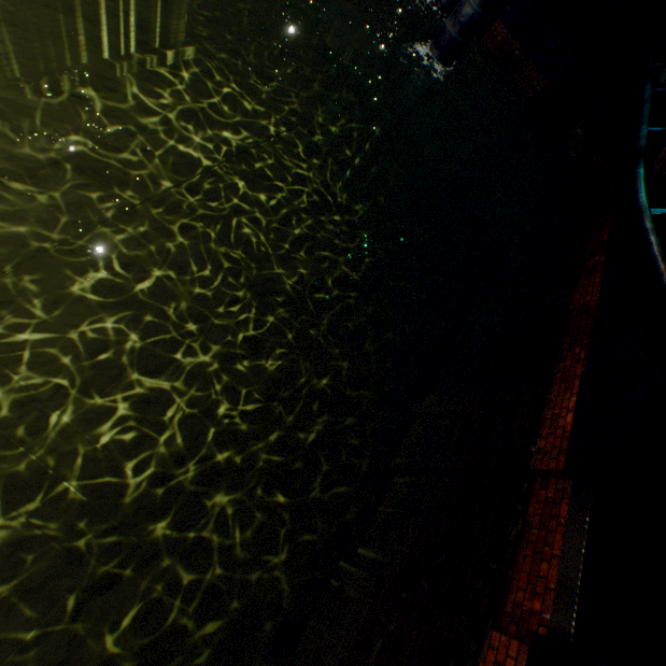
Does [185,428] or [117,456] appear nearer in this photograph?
[117,456]

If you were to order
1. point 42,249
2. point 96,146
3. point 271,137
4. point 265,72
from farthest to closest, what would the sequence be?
point 265,72 > point 271,137 > point 96,146 > point 42,249

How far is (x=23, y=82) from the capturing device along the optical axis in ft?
19.7

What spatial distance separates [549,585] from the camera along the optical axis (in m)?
3.49

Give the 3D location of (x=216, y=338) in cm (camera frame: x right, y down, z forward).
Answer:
(-247, 11, 730)

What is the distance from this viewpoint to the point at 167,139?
7.82 metres

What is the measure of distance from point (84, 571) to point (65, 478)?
139 cm

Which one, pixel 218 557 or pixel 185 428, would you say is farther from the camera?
pixel 185 428

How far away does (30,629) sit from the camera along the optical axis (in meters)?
4.73

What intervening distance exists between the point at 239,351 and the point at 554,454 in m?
5.85

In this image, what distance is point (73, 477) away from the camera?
5382 mm

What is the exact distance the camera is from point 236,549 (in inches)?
232

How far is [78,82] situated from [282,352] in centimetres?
658

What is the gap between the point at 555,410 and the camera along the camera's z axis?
4.84m

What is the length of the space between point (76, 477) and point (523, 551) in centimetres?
634

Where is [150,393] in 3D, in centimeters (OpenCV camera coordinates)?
(-339, 111, 640)

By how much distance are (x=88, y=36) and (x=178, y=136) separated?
6.82ft

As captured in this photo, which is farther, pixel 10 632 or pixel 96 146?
pixel 96 146

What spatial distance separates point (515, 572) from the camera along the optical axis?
382 centimetres

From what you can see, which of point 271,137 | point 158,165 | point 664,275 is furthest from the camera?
point 271,137

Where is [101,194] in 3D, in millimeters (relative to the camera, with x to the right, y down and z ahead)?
(-4581, -2747, 6828)

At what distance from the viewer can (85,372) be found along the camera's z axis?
237 inches

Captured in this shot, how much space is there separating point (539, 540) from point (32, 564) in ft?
22.3
